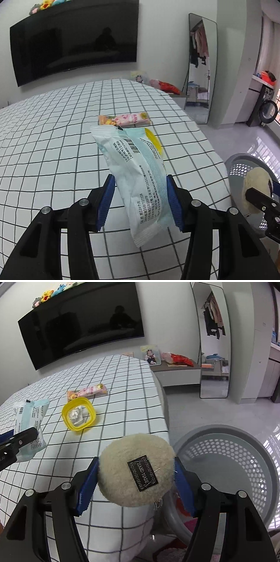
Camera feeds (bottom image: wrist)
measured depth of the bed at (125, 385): 0.379 meters
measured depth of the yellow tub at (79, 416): 0.281 meters
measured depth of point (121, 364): 0.519 meters
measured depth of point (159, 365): 1.342 meters
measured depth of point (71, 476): 0.190 meters
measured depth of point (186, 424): 1.200 meters
